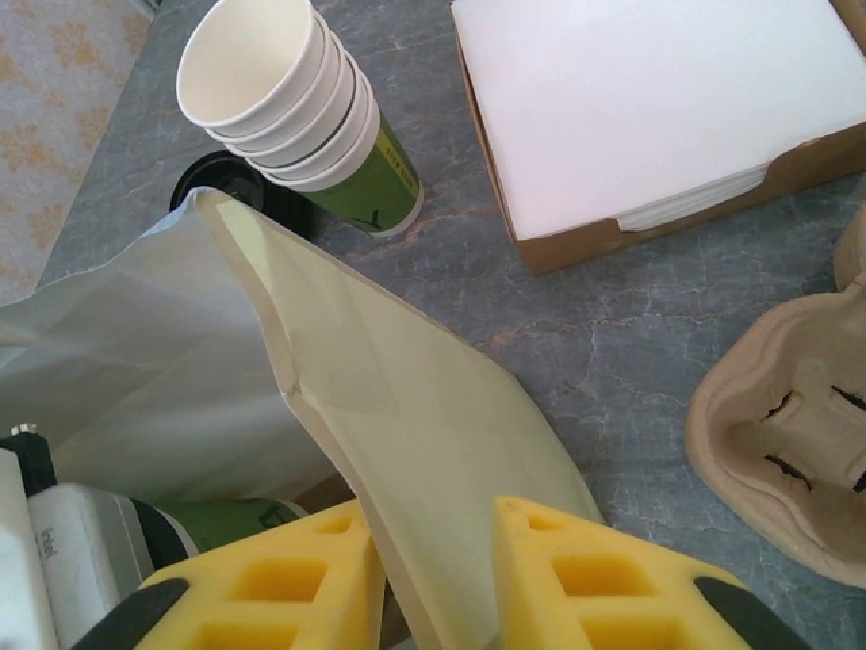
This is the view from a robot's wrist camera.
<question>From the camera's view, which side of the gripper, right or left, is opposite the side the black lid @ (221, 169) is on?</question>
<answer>right</answer>
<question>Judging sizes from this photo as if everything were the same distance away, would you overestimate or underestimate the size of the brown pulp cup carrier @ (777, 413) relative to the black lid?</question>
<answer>overestimate</answer>
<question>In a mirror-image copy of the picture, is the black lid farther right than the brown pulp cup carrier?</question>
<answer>yes</answer>
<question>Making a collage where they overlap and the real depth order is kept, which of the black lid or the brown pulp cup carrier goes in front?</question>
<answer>the brown pulp cup carrier</answer>
